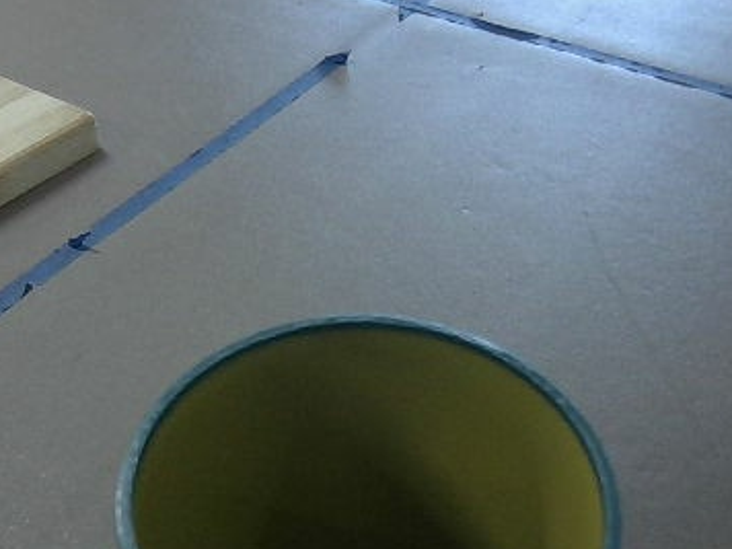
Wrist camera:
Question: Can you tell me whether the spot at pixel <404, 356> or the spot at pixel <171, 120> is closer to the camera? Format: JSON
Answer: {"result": "spot at pixel <404, 356>"}

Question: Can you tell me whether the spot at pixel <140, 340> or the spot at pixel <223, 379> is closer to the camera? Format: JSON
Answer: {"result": "spot at pixel <223, 379>"}

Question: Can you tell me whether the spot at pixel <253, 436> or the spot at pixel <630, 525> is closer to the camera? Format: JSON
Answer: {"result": "spot at pixel <253, 436>"}

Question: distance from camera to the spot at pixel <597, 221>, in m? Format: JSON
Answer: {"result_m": 0.391}

